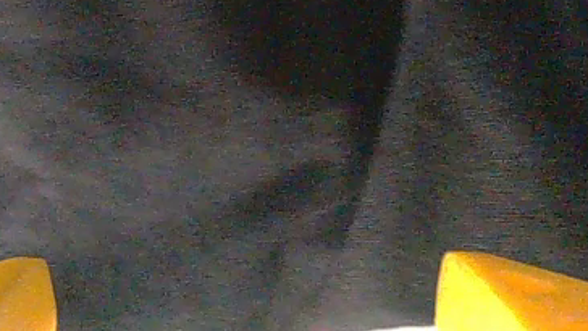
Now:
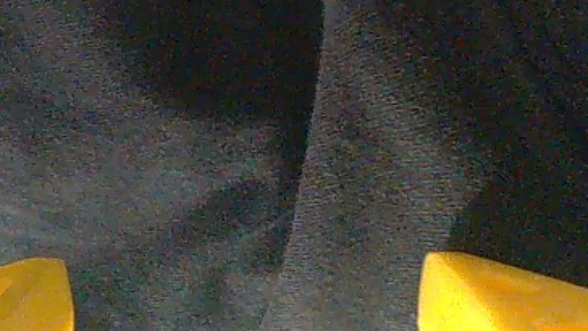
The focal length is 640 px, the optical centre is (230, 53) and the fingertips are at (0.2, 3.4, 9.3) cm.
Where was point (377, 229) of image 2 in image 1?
[450, 207]
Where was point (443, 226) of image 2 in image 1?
[515, 203]
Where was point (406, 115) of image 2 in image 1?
[488, 99]
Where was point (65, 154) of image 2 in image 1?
[147, 126]
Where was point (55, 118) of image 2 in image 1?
[143, 91]
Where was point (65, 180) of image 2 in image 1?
[142, 152]
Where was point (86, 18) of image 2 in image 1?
out of view
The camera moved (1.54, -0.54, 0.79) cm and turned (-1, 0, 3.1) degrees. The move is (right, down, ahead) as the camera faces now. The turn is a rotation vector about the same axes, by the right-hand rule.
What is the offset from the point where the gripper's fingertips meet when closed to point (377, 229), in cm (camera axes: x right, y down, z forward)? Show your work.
Same point in image 1: (450, 207)
Lens distortion: small
With the camera's turn undone = (450, 207) rotated by (1, 0, -3.1) degrees = (457, 183)
Parallax in x = 457 - 377 = 80 px
Pixels from centre = 457 - 230 = 227 px
Depth = (focal length * move right - pixels from centre * move ahead) / parallax = (640 * 1.54 - 227 * 0.79) / 80 = (985.6 - 179.33) / 80 = 806.27 / 80 = 10.1 cm
Right of the camera = (x - centre x) * depth / focal length = (377 - 230) * 10.1 / 640 = 2.3 cm
Down from the camera = (y - centre y) * depth / focal length = (229 - 53) * 10.1 / 640 = 2.8 cm
Offset = (right, down, depth) - fingertips = (2.3, 2.8, 10.1) - (0.2, 3.4, 9.3) = (2.1, -0.6, 0.8) cm
Between the fingers? maybe
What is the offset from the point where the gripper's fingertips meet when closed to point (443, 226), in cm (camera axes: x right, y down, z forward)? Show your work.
Same point in image 1: (515, 203)
Lens distortion: small
With the camera's turn undone = (515, 203) rotated by (1, 0, -3.1) degrees = (521, 176)
Parallax in x = 521 - 443 = 78 px
Pixels from centre = 521 - 230 = 291 px
Depth = (focal length * move right - pixels from centre * move ahead) / parallax = (640 * 1.54 - 291 * 0.79) / 78 = (985.6 - 229.89) / 78 = 755.71 / 78 = 9.7 cm
Right of the camera = (x - centre x) * depth / focal length = (443 - 230) * 9.7 / 640 = 3.2 cm
Down from the camera = (y - centre y) * depth / focal length = (226 - 53) * 9.7 / 640 = 2.6 cm
Offset = (right, down, depth) - fingertips = (3.2, 2.6, 9.7) - (0.2, 3.4, 9.3) = (3.0, -0.8, 0.4) cm
Between the fingers? maybe
